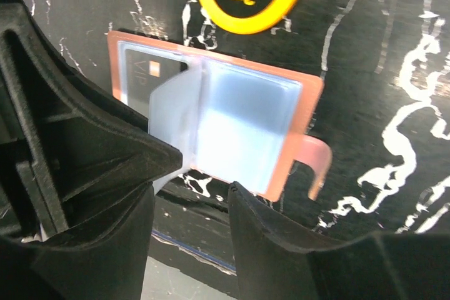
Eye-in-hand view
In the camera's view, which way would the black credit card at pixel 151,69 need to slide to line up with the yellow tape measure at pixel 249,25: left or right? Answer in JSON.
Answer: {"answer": "right"}
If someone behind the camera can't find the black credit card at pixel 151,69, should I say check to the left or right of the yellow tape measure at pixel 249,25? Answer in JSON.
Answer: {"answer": "left"}
